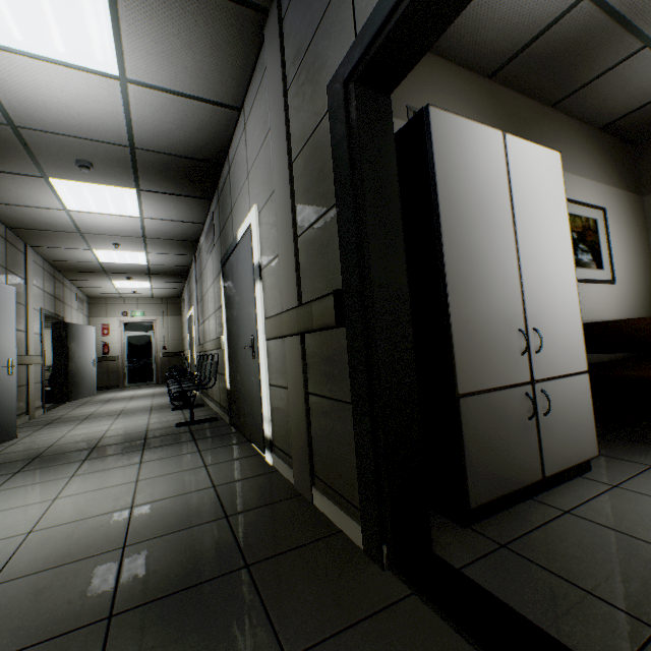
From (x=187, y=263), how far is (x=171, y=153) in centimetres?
484

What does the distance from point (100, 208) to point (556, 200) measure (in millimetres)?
5788

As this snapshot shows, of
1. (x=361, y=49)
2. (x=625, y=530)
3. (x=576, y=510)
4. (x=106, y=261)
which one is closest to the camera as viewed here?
(x=361, y=49)

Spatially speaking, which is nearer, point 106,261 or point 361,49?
point 361,49

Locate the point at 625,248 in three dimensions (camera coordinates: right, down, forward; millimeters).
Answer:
(3654, -937, 3971)

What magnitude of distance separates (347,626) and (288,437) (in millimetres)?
1338

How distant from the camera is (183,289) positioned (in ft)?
37.3

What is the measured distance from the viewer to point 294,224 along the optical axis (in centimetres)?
206

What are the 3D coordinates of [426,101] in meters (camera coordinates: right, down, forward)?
(0.82, -1.82, 2.64)

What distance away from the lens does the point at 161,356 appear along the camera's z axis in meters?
12.4

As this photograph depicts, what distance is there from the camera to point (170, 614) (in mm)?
1177

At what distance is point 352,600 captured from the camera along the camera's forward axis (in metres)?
1.18

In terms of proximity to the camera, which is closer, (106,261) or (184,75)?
(184,75)

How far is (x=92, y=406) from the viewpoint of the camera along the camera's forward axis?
7.26 metres

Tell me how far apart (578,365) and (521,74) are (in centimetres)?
275

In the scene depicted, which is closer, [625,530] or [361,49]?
[361,49]

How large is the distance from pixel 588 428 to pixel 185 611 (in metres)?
2.36

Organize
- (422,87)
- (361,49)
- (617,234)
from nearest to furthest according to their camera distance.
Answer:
(361,49) → (422,87) → (617,234)

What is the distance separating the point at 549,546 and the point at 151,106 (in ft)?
14.1

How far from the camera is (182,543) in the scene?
1.62 meters

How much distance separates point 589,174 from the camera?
3.74 meters

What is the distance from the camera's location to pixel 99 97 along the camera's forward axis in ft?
9.52

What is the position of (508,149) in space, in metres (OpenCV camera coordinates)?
(1.09, -1.05, 1.94)
